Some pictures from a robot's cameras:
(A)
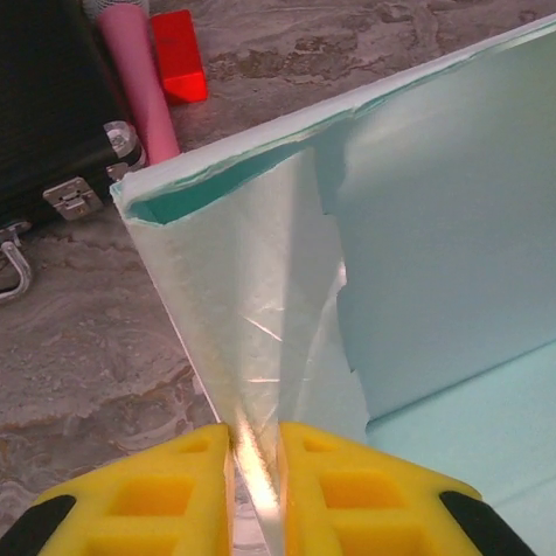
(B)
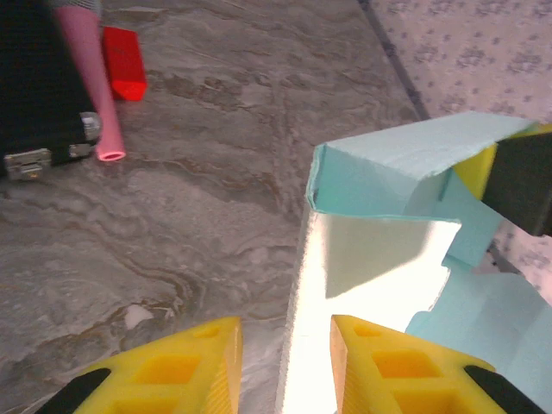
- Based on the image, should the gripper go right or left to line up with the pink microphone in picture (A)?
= left
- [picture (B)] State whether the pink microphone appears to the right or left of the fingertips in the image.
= left
